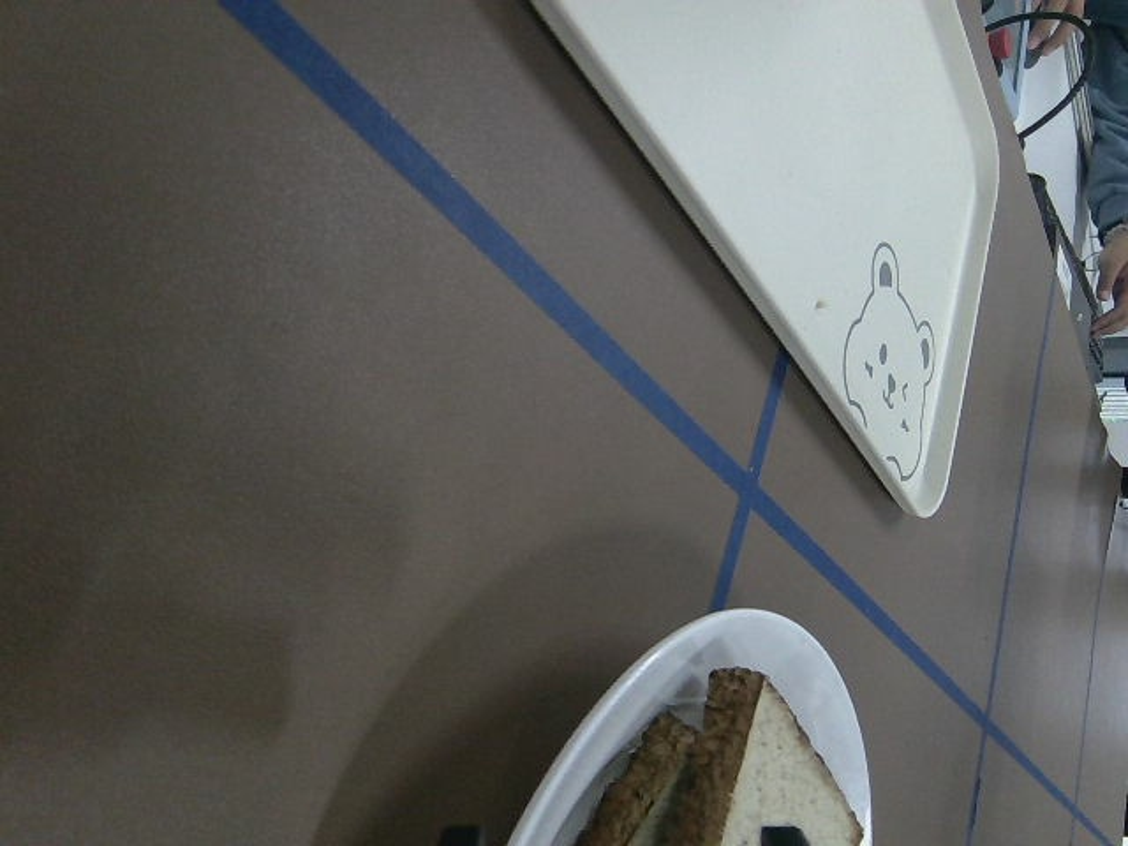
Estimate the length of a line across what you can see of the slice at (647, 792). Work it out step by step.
Actual span ≈ 1.6 cm
Edges: (620, 777), (671, 806)
Span in pixels = √((671 - 620)² + (806 - 777)²) = 59 px
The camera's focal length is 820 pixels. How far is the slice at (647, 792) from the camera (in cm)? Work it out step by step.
Depth = focal length × actual span / span in pixels = 820 × 1.6 / 59 = 22.2 cm
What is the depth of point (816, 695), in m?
0.292
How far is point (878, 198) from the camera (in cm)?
40.6
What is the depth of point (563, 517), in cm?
23.5
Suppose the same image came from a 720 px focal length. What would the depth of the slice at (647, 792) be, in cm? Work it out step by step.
Depth = focal length × actual span / span in pixels = 720 × 1.6 / 59 = 19.5 cm
